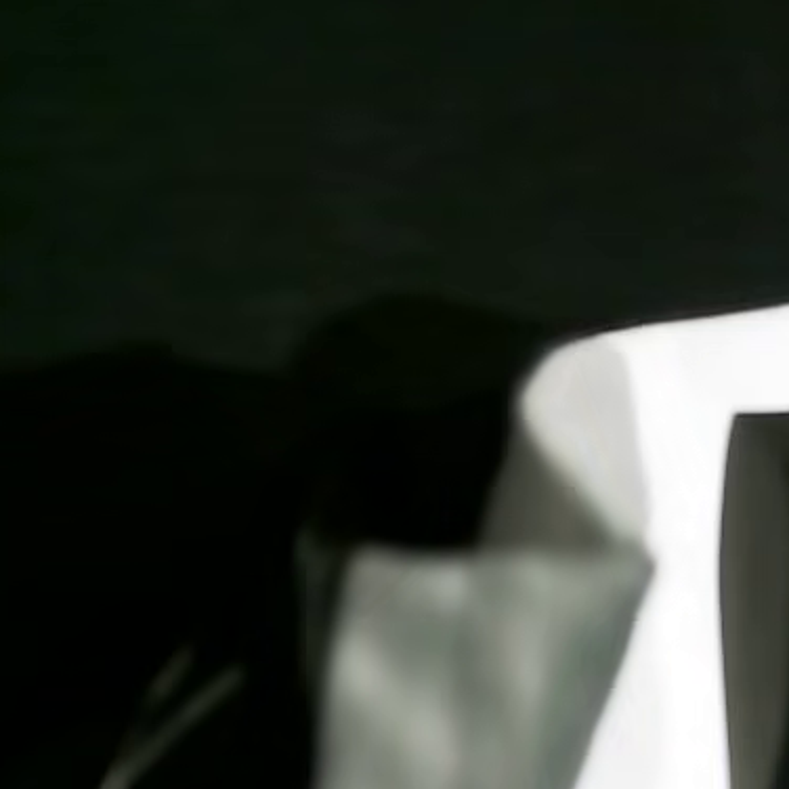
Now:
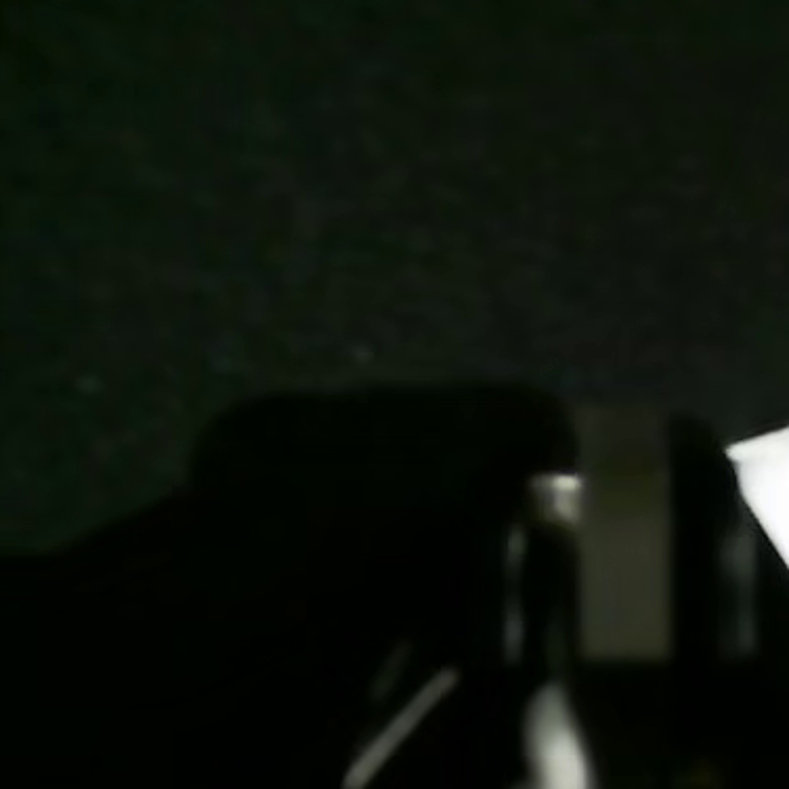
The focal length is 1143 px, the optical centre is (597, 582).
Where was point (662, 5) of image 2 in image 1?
out of view
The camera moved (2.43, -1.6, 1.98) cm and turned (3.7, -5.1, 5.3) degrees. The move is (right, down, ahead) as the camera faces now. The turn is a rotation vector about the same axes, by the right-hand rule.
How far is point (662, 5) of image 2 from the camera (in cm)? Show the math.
Match in image 1: out of view, so can't triangulate
Depth by eye ≈ 12.0 cm
